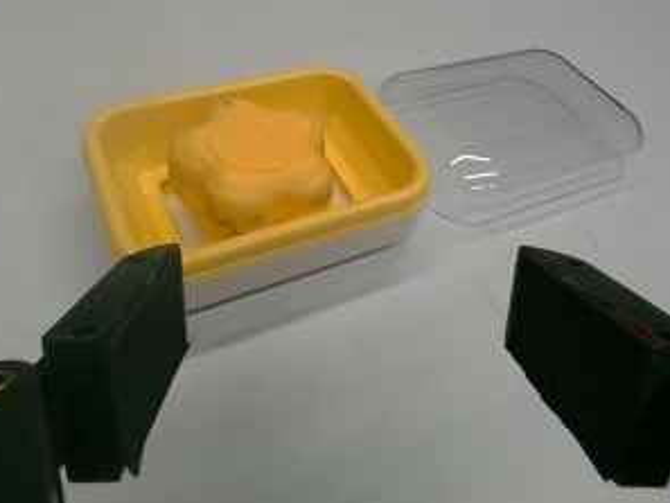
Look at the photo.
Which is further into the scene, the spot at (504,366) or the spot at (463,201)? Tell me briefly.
Looks like the spot at (463,201).
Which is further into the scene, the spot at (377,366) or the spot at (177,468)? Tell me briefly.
Looks like the spot at (377,366).
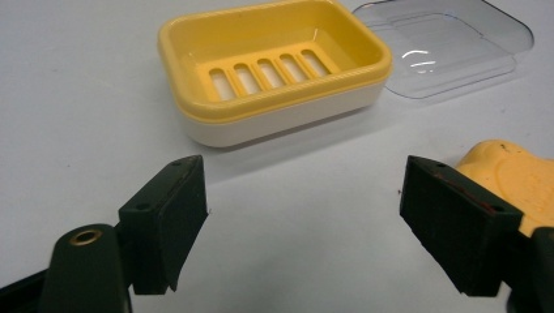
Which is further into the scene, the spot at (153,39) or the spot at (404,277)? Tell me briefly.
Looks like the spot at (153,39).
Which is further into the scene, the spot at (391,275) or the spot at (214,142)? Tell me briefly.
Looks like the spot at (214,142).
